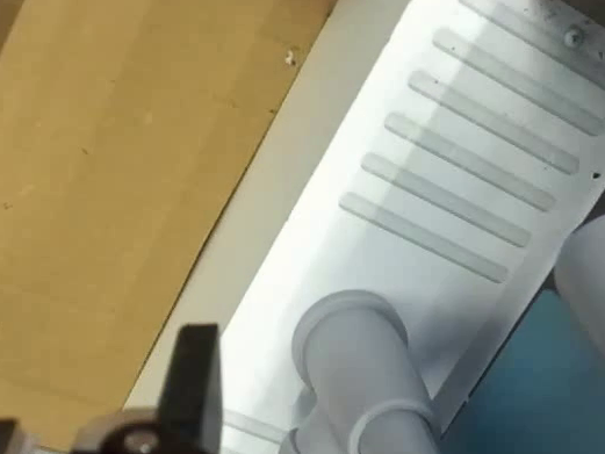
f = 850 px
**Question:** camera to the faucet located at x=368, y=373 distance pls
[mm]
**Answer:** 319 mm

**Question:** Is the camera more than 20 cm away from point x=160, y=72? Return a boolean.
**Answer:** True

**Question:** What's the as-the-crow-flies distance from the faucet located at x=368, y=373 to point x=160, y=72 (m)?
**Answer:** 0.182 m

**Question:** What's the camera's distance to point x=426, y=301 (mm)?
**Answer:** 362 mm

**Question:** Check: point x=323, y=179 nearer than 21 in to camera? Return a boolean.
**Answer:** True

